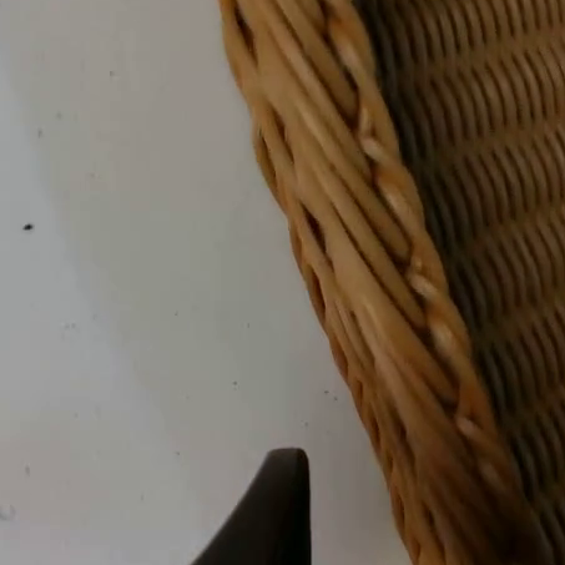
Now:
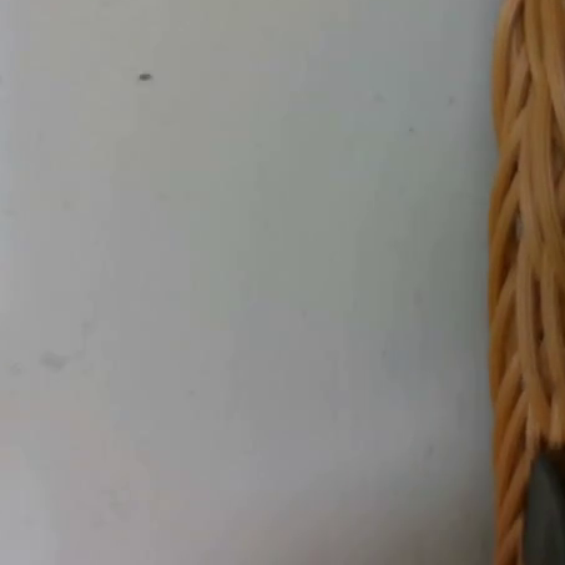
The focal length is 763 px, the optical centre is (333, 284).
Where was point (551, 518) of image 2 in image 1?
on the gripper
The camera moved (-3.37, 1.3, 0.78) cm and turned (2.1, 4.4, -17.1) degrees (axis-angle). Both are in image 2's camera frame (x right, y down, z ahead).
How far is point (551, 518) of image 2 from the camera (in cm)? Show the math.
In image 1: it moves with the camera, so can't triangulate
Depth ≈ 10.3 cm
